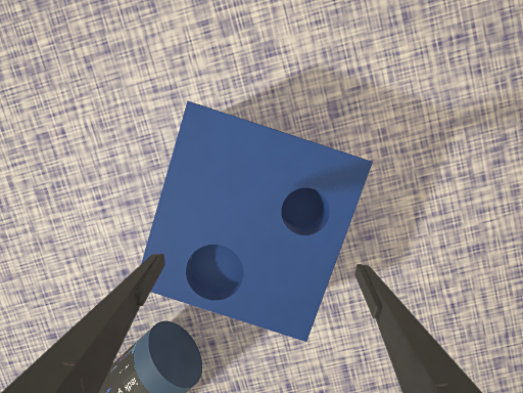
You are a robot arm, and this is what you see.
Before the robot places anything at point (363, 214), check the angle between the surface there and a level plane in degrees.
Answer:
0
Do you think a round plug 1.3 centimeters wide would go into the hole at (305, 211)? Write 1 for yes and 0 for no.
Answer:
1
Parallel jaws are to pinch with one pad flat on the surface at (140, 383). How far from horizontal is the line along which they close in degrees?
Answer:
73
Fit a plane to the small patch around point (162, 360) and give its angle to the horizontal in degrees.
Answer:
90
